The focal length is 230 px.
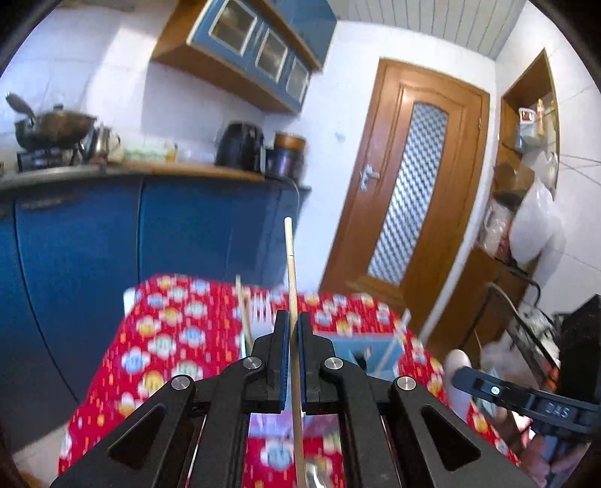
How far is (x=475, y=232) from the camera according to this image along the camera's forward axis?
45.84 inches

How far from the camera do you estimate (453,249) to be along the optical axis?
1.309 m

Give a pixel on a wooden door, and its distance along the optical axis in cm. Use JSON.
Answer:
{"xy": [409, 210], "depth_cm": 138.6}

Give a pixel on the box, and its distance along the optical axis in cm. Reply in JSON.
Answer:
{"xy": [376, 347], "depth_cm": 26.4}

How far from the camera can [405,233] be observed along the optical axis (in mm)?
1430

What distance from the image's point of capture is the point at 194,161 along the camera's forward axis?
3.180 feet

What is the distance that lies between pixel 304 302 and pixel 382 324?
0.185m

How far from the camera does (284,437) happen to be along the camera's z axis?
200 millimetres

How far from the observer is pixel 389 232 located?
1468 mm

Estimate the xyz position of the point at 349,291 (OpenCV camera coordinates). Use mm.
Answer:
(392, 248, 1653)

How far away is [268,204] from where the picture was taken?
120.7 cm

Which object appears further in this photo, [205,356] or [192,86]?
[192,86]

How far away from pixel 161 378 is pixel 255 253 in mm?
1069

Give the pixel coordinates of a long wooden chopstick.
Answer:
(289, 263)

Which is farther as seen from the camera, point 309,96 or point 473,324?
point 309,96

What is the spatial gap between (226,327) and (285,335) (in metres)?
0.296

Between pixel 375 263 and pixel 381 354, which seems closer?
pixel 381 354

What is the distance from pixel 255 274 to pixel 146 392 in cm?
118.6

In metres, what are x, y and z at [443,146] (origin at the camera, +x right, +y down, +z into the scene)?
(0.985, -0.740, 1.189)

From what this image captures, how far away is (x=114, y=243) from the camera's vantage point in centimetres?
49.1
